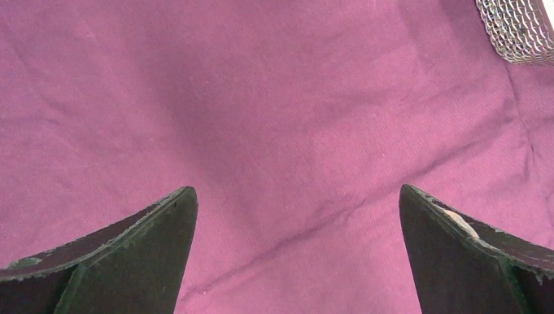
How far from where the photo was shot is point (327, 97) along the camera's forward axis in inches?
10.16

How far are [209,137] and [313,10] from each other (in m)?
0.12

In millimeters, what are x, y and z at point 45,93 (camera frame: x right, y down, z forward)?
(-150, -41, 237)

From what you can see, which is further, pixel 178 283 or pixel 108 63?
pixel 108 63

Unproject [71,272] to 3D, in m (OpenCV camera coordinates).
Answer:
(-0.040, 0.022, 0.071)

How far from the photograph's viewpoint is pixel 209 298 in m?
0.28

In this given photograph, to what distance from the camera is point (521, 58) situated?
9.50 inches

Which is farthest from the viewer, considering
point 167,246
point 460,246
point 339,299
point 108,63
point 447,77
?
point 339,299

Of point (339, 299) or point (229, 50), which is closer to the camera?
point (229, 50)

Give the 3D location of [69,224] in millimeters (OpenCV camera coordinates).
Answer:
(-144, 47, 255)

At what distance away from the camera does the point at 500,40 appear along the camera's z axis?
0.25m

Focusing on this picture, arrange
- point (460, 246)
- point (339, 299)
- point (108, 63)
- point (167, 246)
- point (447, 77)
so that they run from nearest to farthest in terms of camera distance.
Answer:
point (460, 246), point (167, 246), point (108, 63), point (447, 77), point (339, 299)

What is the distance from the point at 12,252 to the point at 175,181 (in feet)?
0.39

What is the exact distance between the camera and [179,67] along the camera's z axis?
24.3 centimetres

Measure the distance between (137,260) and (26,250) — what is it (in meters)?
0.21

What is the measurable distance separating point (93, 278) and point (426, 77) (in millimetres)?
258

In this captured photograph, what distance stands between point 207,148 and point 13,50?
0.14 metres

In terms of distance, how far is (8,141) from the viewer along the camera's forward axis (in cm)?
24.0

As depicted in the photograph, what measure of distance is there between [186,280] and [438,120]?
0.760 ft

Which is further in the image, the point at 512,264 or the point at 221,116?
the point at 221,116

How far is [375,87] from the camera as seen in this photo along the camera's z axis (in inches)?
10.27

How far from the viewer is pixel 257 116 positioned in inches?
10.05

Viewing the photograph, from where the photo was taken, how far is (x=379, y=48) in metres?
0.26
